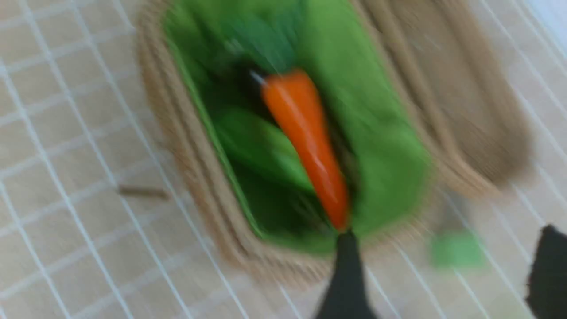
Which is the more faraway one, the surface at (194, 44) or the surface at (459, 299)?
A. the surface at (194, 44)
B. the surface at (459, 299)

B.

How far do you reckon the surface at (137, 303) is from the surface at (126, 56)?
A. 240 mm
B. 359 mm

A.

what is distance between the surface at (343, 92) and the surface at (58, 215)
A. 275 mm
B. 82 mm
C. 45 mm
D. 150 mm

A.

How far is the surface at (111, 188) from where the picture was taken?
A. 375 mm
B. 217 mm

A.

Does the camera see the surface at (343, 92) at a greater distance than the surface at (126, 56)?
A. Yes
B. No

B.

